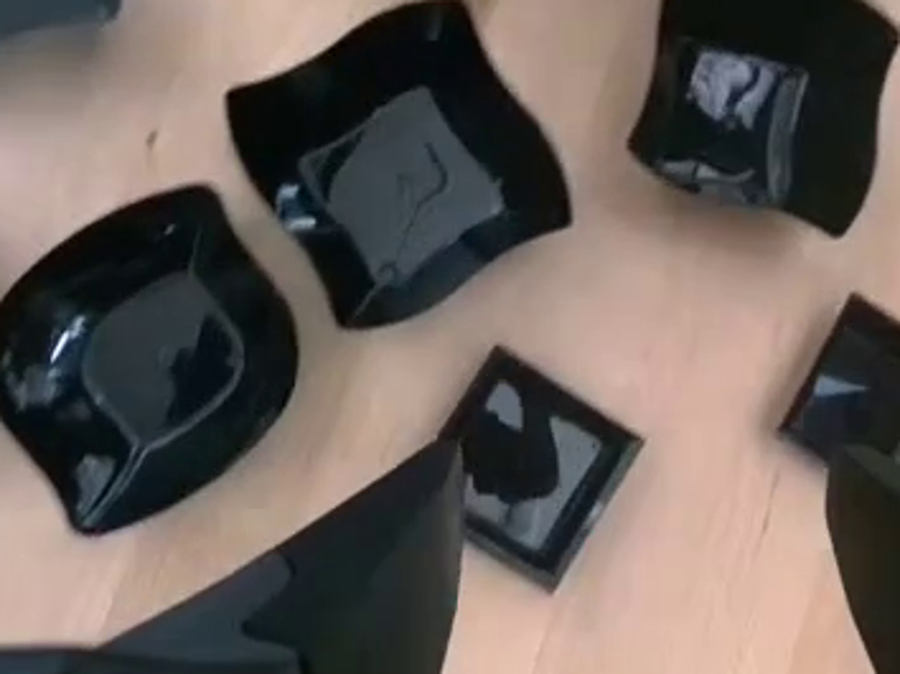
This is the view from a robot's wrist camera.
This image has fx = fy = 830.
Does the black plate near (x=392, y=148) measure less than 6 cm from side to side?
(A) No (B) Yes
A
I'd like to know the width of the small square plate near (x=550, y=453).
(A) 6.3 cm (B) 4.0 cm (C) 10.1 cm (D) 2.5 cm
A
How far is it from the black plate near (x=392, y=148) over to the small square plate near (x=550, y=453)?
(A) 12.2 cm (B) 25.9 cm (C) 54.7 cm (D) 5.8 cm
A
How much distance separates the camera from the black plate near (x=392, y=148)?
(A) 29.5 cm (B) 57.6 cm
A
